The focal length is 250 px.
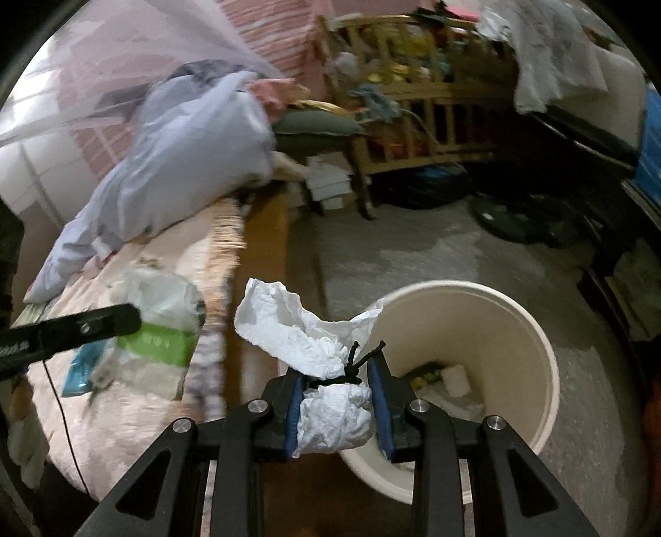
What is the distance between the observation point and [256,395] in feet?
0.592

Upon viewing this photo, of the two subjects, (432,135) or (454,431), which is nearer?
(454,431)

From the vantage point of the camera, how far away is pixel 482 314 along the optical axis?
0.301m

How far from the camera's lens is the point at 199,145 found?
0.285 m

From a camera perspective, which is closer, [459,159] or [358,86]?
[358,86]

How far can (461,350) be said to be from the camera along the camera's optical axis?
1.250 feet

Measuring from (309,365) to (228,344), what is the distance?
0.480 feet

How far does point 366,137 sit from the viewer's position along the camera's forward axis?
0.810 metres

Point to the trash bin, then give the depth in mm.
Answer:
[517,326], 256 mm

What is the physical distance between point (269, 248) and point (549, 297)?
2.692ft

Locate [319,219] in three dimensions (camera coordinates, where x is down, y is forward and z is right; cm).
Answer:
(-32.3, 109.5, -6.1)

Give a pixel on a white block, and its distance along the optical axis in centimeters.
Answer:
(457, 380), 39.8 centimeters

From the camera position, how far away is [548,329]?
0.536 m

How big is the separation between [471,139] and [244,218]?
3.077 ft

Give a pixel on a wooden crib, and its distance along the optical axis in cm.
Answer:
(413,108), 69.5 cm

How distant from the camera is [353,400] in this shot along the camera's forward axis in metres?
0.091

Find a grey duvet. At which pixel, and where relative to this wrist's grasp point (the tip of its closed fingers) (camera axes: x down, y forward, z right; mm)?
(186, 153), offset (-238, 156, -214)

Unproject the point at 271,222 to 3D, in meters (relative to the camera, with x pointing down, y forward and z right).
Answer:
(-0.100, 0.347, -0.088)

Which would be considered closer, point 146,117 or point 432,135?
point 146,117

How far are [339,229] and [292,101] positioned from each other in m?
0.676

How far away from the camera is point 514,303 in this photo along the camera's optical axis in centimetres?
25.5
